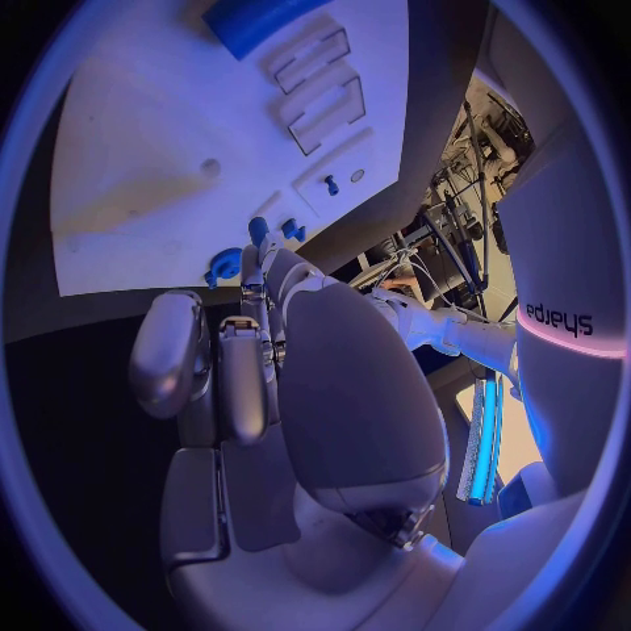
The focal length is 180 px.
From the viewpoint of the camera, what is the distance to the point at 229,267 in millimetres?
264

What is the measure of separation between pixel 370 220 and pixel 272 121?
0.372m

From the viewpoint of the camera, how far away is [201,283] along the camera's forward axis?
28.7 centimetres

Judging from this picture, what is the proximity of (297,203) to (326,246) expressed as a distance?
0.770 feet

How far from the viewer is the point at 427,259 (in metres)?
1.359

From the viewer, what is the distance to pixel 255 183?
6.62 inches

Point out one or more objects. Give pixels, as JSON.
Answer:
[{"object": "board", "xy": [159, 130]}]

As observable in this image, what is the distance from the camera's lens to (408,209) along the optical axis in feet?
1.564

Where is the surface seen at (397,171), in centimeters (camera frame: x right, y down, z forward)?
(15.7, -20.9, 26.2)

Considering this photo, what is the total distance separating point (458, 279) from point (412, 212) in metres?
1.137

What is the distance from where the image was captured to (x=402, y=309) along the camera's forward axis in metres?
0.340

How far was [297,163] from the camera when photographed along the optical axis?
6.74 inches

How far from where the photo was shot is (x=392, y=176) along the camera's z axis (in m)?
0.269

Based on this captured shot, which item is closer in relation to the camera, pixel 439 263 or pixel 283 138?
pixel 283 138

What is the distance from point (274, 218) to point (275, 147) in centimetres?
10.1

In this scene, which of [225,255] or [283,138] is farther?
[225,255]

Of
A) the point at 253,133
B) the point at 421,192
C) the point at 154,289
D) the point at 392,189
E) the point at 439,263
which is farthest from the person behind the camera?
the point at 439,263

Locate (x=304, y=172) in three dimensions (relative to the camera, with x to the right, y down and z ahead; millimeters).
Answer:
(-8, -137, 189)
